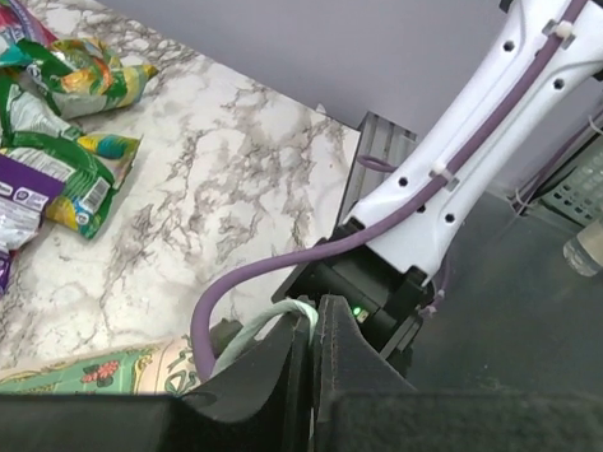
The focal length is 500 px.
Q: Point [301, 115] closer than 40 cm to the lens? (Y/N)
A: N
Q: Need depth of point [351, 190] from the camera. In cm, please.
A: ~69.6 cm
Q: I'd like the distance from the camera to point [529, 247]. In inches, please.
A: ~30.1 in
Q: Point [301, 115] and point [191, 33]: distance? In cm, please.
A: ~20.9 cm
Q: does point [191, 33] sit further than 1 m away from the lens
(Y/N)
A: N
